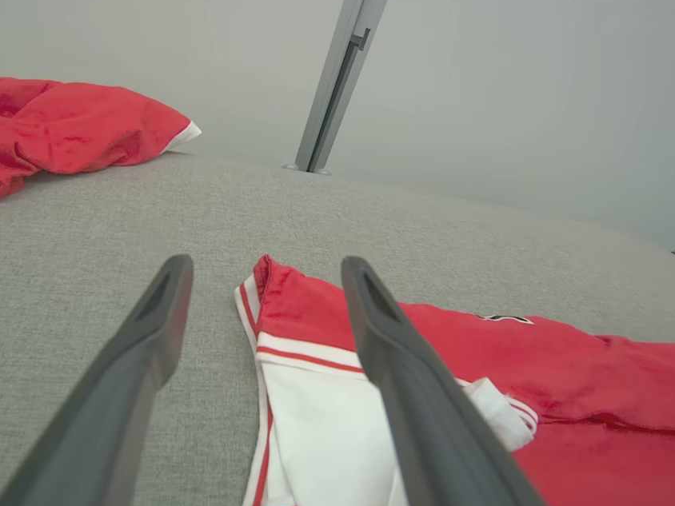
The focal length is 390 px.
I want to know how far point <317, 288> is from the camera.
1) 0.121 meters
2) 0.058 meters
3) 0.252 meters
3

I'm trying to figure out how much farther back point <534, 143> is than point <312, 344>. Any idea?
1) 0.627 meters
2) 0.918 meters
1

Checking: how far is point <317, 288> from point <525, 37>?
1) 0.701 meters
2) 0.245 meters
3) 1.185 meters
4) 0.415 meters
1

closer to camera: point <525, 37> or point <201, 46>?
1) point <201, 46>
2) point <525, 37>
1

